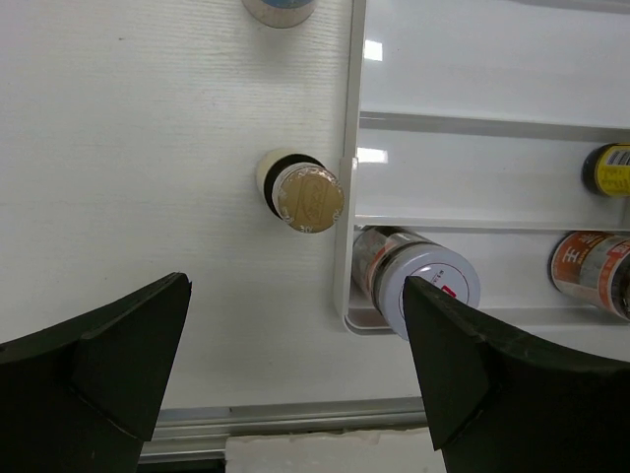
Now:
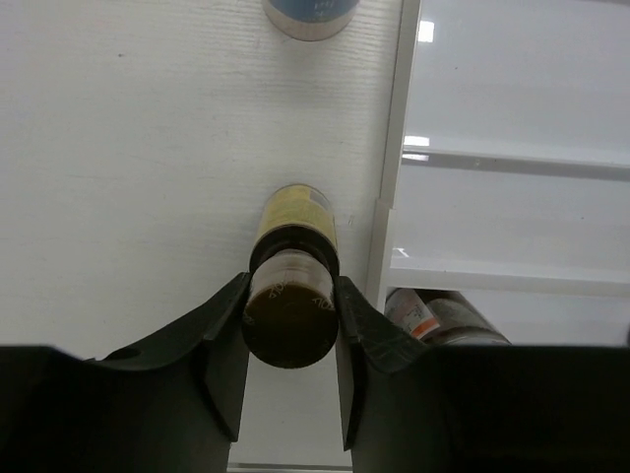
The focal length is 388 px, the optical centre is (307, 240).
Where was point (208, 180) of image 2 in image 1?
[198, 146]
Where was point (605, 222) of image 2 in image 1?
[520, 172]
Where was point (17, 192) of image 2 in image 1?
[25, 160]
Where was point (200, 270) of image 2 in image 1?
[193, 225]
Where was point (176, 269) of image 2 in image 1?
[172, 226]
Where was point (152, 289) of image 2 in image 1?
[150, 245]
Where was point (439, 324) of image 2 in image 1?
[396, 244]
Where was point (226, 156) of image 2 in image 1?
[214, 124]
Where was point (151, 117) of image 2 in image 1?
[148, 92]
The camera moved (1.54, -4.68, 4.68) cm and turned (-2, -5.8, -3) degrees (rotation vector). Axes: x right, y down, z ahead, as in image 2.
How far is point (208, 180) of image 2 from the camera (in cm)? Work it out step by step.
In image 1: (198, 146)
Lens distortion: small
Corrected for the turn = (198, 146) rotated by (2, 5.8, 3) degrees = (244, 129)
Parallax in y = 129 - 180 = -51 px
Pixels from centre = 129 - 240 = -111 px
Depth = (focal length * move down - pixels from centre * move ahead) / parallax = (388 * (-4.68) - (-111) * 4.68) / (-51) = (-1815.84 - (-519.48)) / (-51) = -1296.36 / (-51) = 25.4 cm
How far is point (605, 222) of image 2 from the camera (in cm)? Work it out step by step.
In image 1: (520, 172)
Lens distortion: small
Corrected for the turn = (520, 172) rotated by (2, 5.8, 3) degrees = (580, 166)
Parallax in y = 166 - 222 = -56 px
Pixels from centre = 166 - 240 = -74 px
Depth = (focal length * move down - pixels from centre * move ahead) / parallax = (388 * (-4.68) - (-74) * 4.68) / (-56) = (-1815.84 - (-346.32)) / (-56) = -1469.52 / (-56) = 26.2 cm
